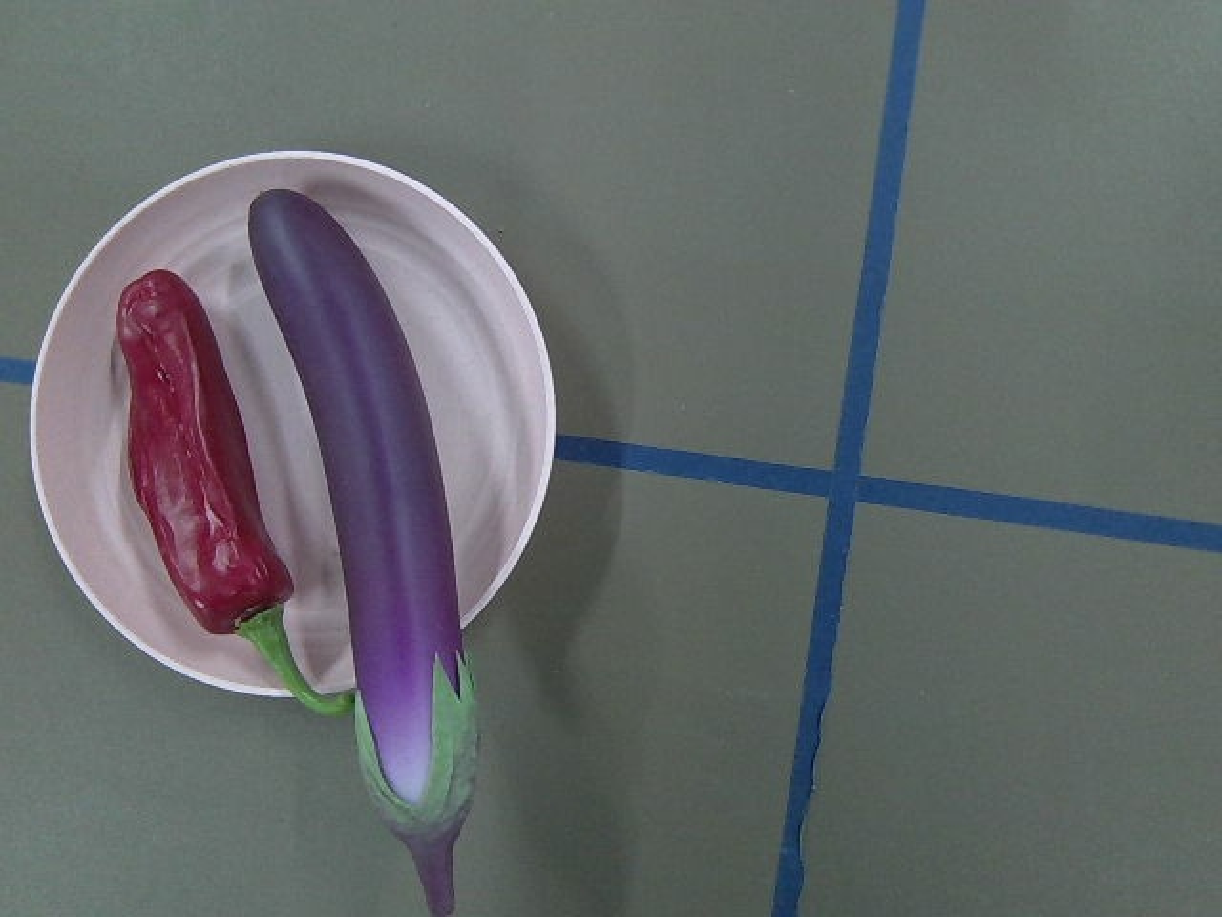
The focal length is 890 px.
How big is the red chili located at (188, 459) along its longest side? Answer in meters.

about 0.133 metres

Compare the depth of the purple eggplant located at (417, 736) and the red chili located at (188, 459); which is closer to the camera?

the purple eggplant

